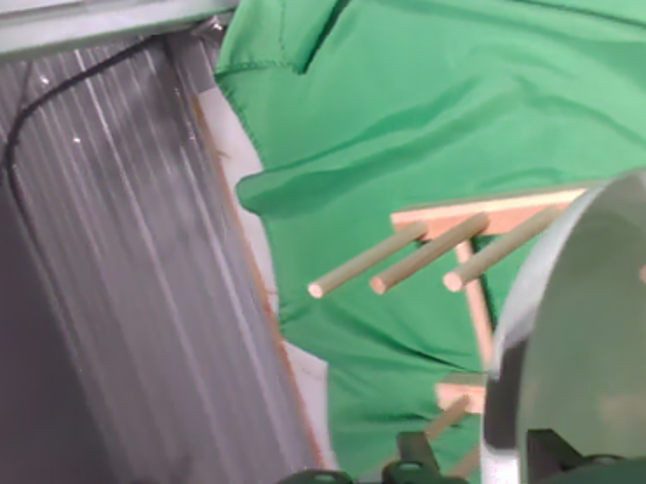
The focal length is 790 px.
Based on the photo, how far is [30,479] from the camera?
103.0cm

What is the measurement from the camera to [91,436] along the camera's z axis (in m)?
0.90

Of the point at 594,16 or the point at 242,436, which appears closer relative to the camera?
the point at 594,16

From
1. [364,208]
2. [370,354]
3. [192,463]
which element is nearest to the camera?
[364,208]

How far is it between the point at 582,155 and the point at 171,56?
1.059 feet

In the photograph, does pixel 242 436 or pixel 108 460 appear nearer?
pixel 242 436

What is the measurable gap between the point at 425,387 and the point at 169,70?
11.73 inches

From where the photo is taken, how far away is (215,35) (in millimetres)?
509

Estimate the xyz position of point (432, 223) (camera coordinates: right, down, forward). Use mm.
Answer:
(61, -10, 436)

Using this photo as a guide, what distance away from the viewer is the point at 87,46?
1.458 feet

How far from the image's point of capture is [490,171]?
0.43 metres

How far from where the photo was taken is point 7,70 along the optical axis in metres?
0.75

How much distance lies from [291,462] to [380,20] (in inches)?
15.07

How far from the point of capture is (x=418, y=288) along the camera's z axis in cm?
48.8

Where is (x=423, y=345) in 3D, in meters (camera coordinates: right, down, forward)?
(0.065, 0.066, 0.501)

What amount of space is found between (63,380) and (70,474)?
143mm

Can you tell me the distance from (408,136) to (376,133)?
2.3cm

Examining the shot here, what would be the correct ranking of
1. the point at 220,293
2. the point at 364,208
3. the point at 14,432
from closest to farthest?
the point at 364,208 < the point at 220,293 < the point at 14,432

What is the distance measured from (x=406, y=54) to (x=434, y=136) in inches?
1.85

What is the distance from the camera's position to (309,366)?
59.7 centimetres

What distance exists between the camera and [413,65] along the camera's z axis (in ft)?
1.42

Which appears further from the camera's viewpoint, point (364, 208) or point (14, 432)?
point (14, 432)

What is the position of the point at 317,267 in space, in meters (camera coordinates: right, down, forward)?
(-0.004, 0.017, 0.536)
